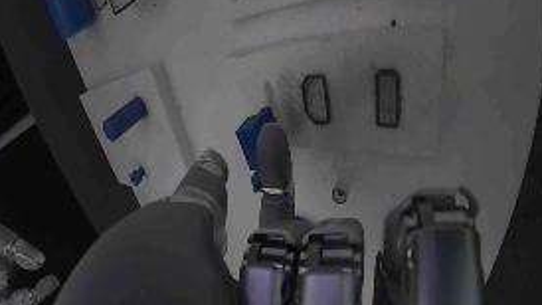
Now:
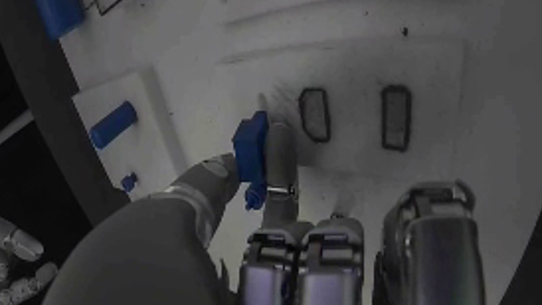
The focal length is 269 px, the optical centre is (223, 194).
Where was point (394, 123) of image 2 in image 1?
[386, 103]
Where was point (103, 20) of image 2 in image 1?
[115, 20]
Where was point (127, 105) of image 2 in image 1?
[138, 100]
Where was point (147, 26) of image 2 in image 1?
[158, 25]
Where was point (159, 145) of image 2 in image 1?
[168, 137]
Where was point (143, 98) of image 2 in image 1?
[153, 92]
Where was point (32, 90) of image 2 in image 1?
[34, 94]
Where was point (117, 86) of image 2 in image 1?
[128, 82]
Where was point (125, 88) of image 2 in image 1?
[136, 83]
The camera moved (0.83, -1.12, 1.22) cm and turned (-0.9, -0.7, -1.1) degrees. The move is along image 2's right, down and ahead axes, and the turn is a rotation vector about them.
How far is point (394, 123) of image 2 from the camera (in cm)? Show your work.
Same point in image 1: (386, 103)
Lens distortion: too large to triangulate
Estimated depth ~ 9.6 cm
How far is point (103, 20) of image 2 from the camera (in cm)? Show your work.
Same point in image 1: (115, 20)
Lens distortion: too large to triangulate
Estimated depth ~ 18.5 cm
